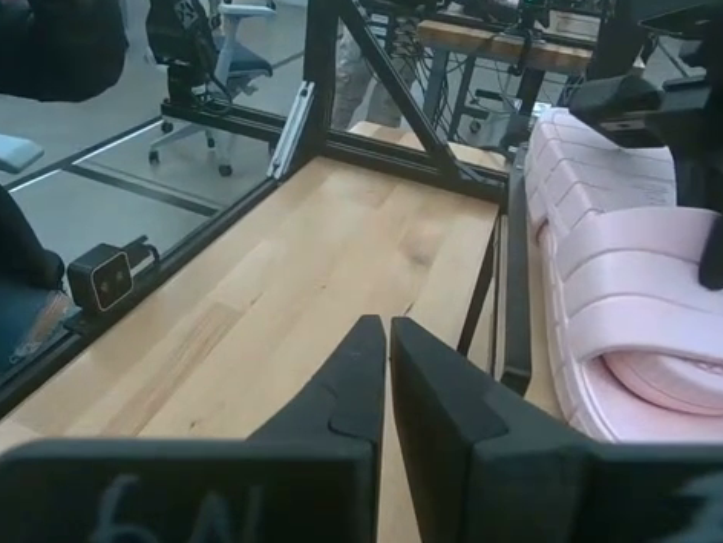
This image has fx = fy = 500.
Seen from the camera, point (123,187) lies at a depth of 2.243 m.
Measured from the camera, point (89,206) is 2.092 m away.
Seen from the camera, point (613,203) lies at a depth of 0.267 m.
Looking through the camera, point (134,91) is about 3.277 m away.
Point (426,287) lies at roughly 0.526 m from the camera.
